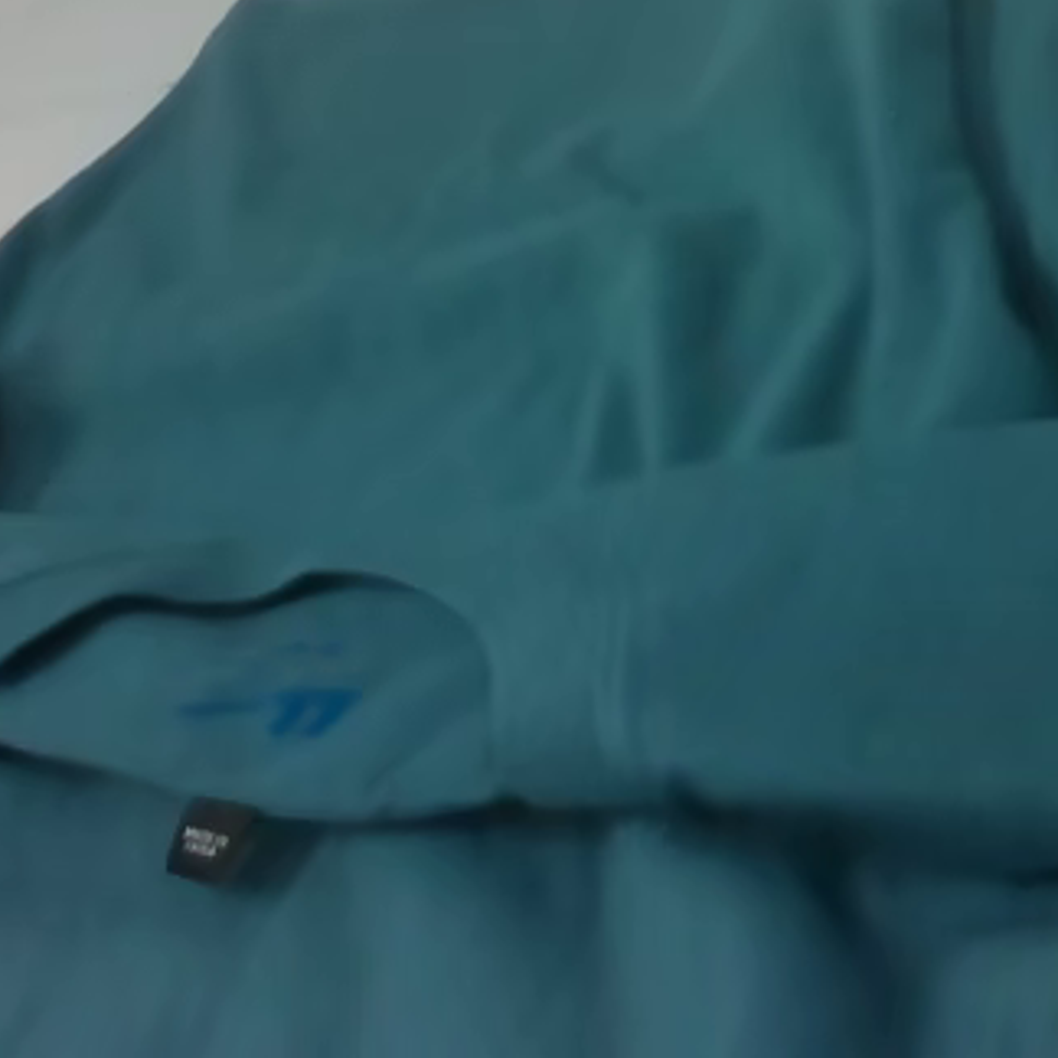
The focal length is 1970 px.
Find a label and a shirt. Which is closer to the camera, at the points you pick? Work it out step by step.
Label: pixel (213, 844), depth ≈ 36.4 cm
Shirt: pixel (775, 308), depth ≈ 42.0 cm
Comparison: 36.4 < 42.0
Closer to the camera: label
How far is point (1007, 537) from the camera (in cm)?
32.1
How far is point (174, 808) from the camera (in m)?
0.385
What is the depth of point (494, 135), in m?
0.537
